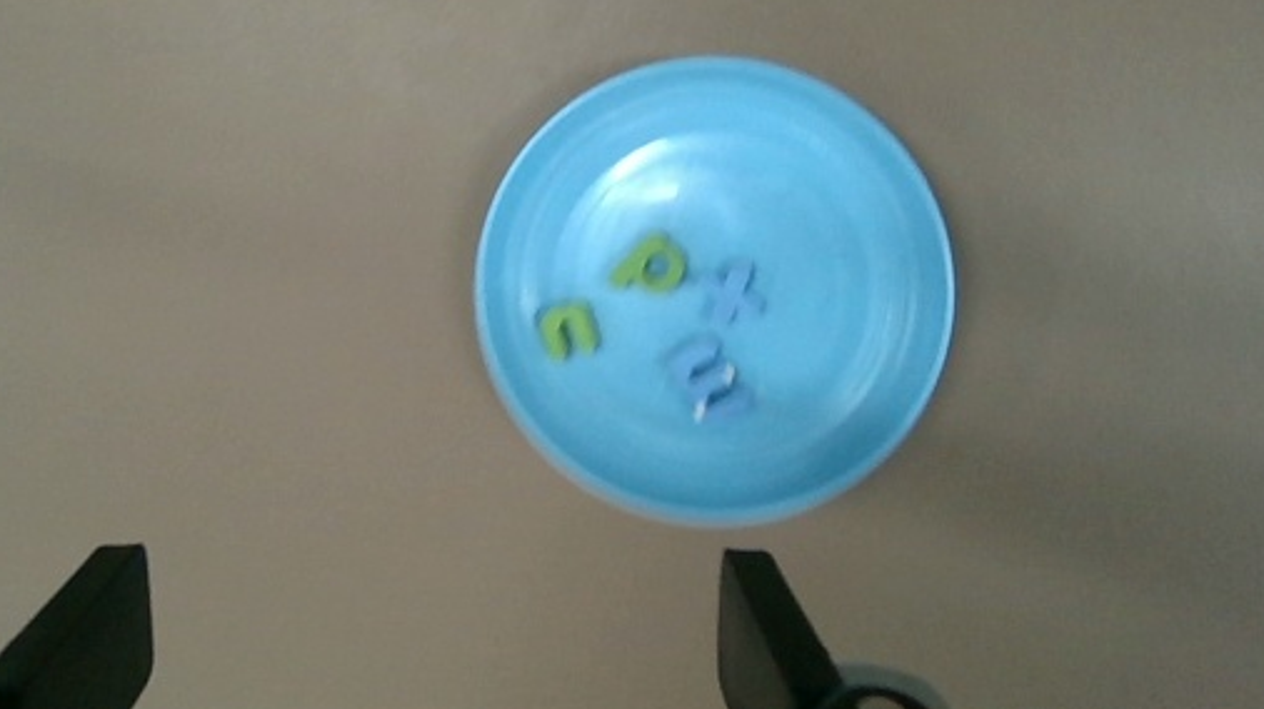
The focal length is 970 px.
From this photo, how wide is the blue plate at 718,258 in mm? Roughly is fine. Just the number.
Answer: 199
